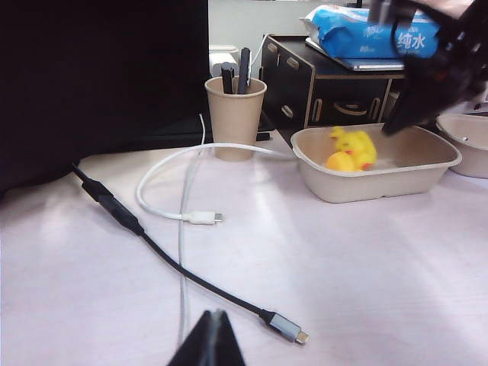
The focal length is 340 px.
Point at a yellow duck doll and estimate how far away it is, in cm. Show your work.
Pixel: (354, 155)
Edges: (335, 148), (376, 155)
Apparent size = √((376 − 335)² + (155 − 148)²) = 42 px
Physical size ≈ 4.9 cm
Distance = focal length × physical size ÷ apparent size = 340 × 4.9 ÷ 42 = 39.7 cm
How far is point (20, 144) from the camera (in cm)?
29.4
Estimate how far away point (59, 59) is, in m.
0.289
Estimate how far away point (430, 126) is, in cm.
49.1
